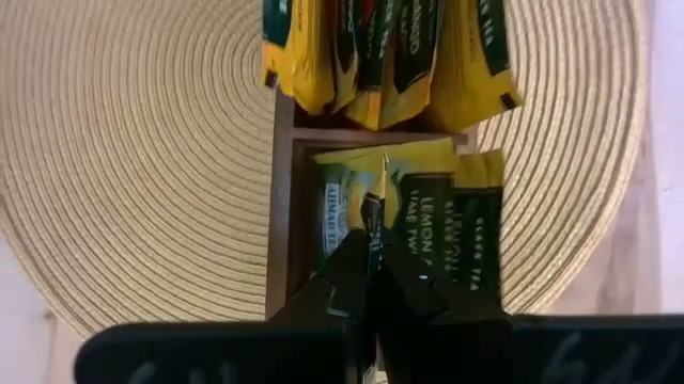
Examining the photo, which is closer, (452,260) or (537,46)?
(452,260)

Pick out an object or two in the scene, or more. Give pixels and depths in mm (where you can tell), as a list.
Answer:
- thin green-and-yellow sachet [372, 218]
- box [282, 203]: 126 mm

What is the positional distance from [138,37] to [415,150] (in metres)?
0.173

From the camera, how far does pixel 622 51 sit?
17.8cm

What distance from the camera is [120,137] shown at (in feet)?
0.627

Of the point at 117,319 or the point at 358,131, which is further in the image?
the point at 117,319

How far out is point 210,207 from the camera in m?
0.187

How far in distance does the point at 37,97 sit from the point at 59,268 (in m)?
0.098

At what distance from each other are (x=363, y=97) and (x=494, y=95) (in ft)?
0.138

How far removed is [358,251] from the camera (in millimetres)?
89

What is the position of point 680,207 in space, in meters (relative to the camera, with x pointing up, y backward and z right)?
(-0.009, -0.173, 0.172)

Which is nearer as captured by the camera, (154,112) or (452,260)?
(452,260)

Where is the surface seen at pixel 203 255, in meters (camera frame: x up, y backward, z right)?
(-0.036, -0.186, -0.074)

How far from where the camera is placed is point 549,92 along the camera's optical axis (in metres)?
0.178

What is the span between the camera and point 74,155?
192 millimetres

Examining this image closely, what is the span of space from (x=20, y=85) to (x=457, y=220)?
0.246 metres

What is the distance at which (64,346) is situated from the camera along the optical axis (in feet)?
0.626

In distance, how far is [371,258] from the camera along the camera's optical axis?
8.7 cm
